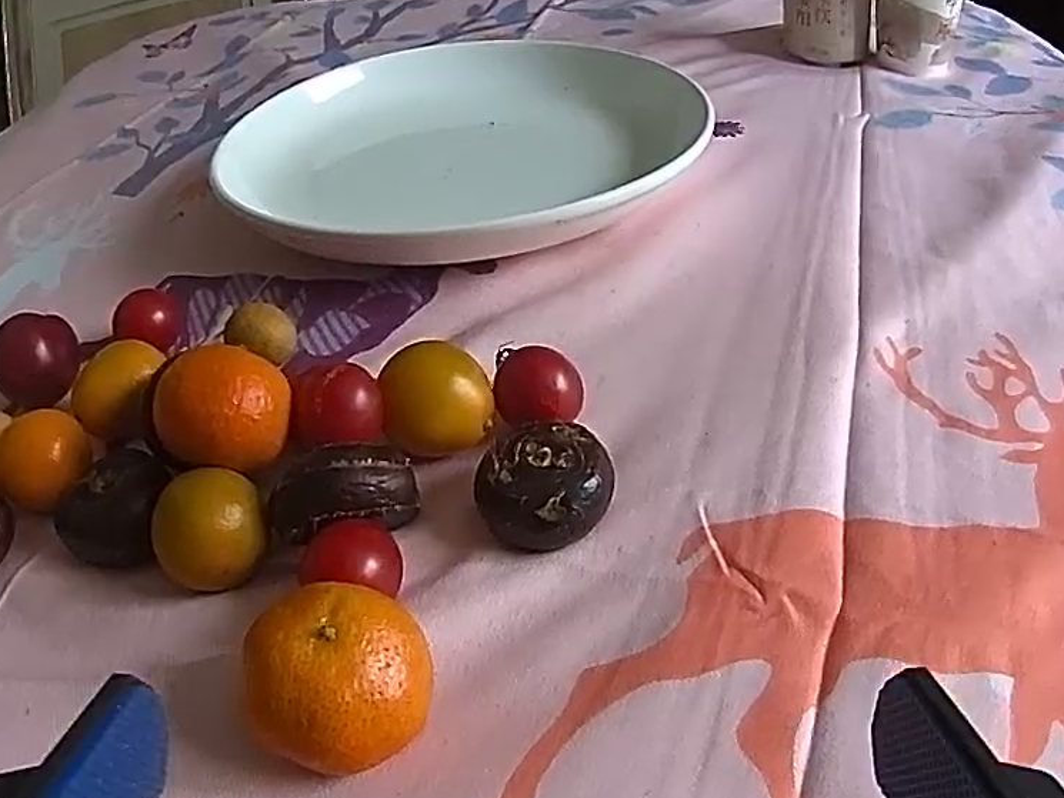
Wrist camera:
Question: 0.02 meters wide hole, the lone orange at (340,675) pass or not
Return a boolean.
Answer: false

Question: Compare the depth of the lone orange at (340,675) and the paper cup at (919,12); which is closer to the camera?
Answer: the lone orange

